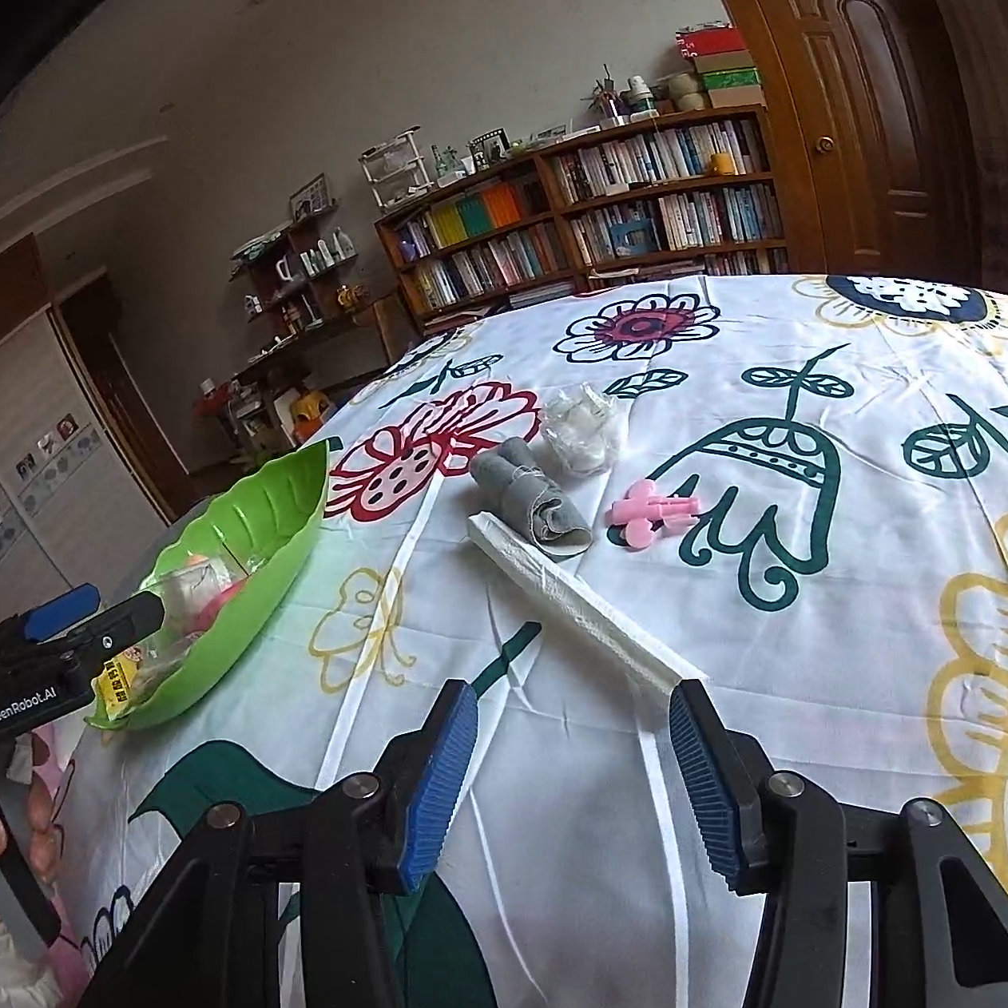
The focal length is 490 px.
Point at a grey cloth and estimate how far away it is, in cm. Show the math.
Pixel: (522, 495)
Opposite edges: (505, 522), (554, 483)
Span in pixels = √((554 - 505)² + (522 - 483)²) = 63 px
Physical span ≈ 2.8 cm
Depth = focal length × physical span / span in pixels = 490 × 2.8 / 63 = 21.8 cm
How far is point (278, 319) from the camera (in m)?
2.200
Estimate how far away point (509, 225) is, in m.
1.573
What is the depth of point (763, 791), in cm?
7.5
